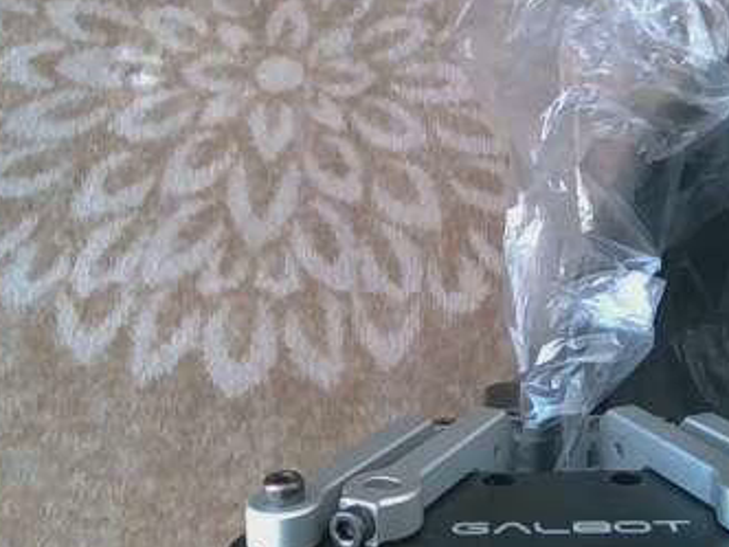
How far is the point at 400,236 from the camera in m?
0.539

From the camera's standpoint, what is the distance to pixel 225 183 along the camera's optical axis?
557 millimetres

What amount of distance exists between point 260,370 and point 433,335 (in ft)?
0.325

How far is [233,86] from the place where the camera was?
590 millimetres

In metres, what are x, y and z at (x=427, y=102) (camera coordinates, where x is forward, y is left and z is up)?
(0.584, -0.043, 0.117)

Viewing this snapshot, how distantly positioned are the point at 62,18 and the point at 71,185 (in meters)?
0.137

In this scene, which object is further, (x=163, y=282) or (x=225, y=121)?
(x=225, y=121)

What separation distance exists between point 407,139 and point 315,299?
0.419 feet

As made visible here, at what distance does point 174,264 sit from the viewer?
532mm

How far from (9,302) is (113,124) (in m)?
0.129

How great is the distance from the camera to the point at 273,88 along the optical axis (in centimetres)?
58.9

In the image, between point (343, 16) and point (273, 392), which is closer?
point (273, 392)

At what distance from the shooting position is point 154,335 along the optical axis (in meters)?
0.513

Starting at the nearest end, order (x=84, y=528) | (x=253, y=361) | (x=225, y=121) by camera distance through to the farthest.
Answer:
(x=84, y=528) → (x=253, y=361) → (x=225, y=121)

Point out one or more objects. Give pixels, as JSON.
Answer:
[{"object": "translucent liner", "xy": [593, 176]}]

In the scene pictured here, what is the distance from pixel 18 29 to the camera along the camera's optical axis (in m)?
0.610

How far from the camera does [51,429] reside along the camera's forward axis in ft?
1.609

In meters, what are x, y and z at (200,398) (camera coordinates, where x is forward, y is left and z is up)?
(0.496, 0.086, -0.067)
